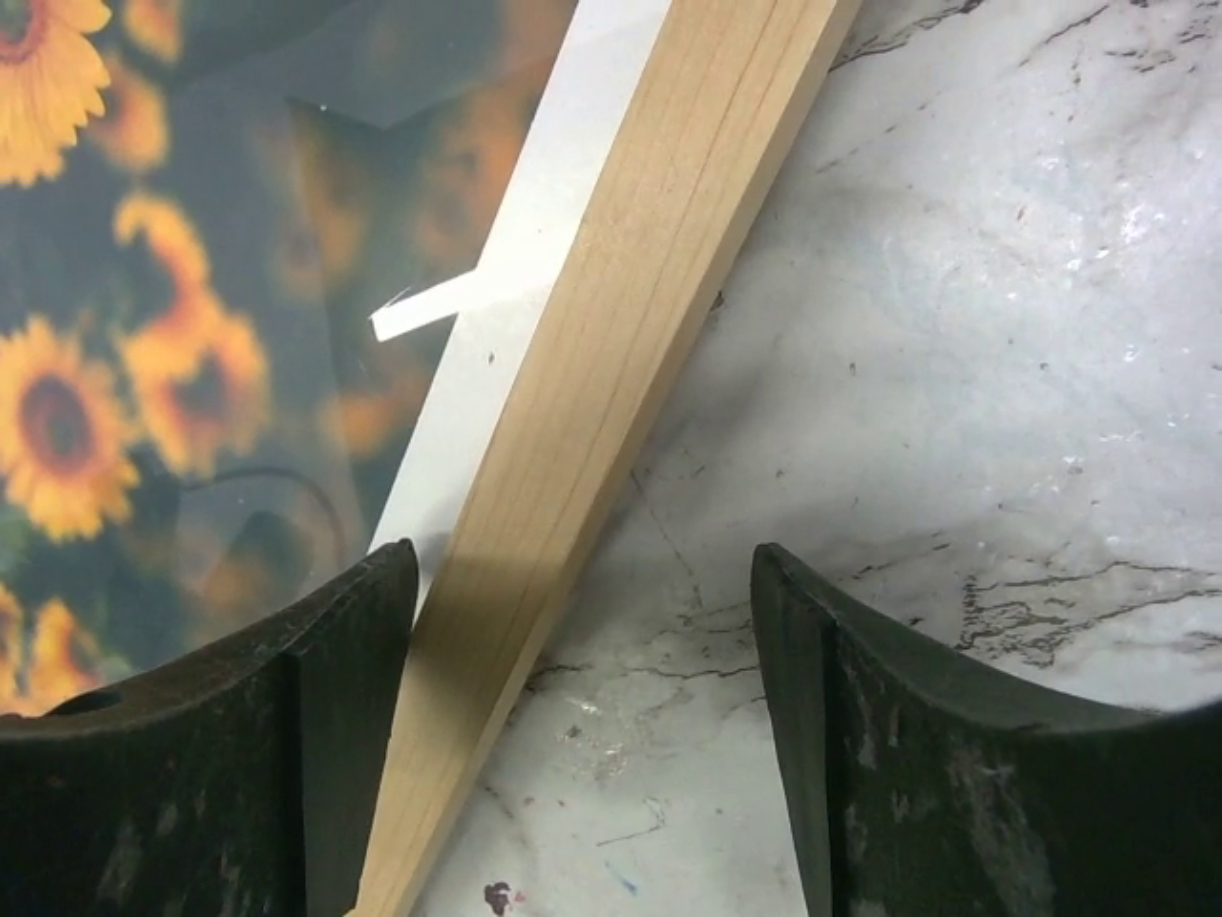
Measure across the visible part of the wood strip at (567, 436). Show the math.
Actual span: about 2.5 cm
Opposite edges: (507, 407), (629, 467)
Apparent span = sqrt((629 - 507)^2 + (467 - 407)^2) = 136 px
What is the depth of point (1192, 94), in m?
0.12
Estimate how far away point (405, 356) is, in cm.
15.4
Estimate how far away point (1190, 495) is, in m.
0.12
